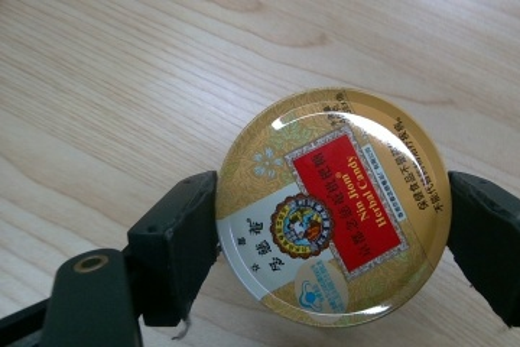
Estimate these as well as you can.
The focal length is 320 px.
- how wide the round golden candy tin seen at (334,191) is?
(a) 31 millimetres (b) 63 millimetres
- (b)
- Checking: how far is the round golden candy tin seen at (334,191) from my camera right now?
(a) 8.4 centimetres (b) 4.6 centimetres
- (a)
